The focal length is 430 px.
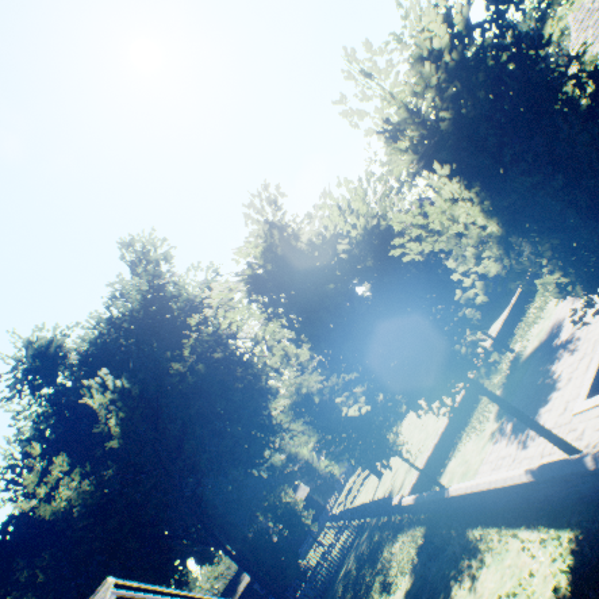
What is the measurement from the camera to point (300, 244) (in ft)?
33.3

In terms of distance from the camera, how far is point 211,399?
3483cm

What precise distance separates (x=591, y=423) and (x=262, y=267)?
8.03 meters

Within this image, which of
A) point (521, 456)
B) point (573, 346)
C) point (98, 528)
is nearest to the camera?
point (521, 456)

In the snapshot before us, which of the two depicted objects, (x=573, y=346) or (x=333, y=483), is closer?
(x=573, y=346)

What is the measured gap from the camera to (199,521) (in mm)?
30450

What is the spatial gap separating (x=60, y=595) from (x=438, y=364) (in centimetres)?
3700

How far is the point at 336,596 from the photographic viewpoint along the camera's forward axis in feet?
76.8

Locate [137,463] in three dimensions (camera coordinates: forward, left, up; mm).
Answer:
(28724, 9855, -10139)

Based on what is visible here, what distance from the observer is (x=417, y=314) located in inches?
341

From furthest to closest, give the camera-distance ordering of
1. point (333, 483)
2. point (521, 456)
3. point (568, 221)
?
1. point (333, 483)
2. point (521, 456)
3. point (568, 221)

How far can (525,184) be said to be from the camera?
3.47m

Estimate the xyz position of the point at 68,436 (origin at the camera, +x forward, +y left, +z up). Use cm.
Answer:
(4262, 2062, -1232)

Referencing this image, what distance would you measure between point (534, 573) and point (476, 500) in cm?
372

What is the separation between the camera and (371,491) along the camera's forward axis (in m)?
36.6

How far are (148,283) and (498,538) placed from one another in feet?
134

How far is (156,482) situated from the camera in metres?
28.9

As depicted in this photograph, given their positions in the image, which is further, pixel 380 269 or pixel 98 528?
pixel 98 528

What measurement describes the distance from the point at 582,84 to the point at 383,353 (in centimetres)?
687

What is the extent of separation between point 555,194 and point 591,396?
8508mm

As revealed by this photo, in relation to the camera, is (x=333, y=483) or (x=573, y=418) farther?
(x=333, y=483)

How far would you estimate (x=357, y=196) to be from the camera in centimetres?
838

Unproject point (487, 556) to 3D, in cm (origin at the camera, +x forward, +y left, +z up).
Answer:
(971, -439, -592)
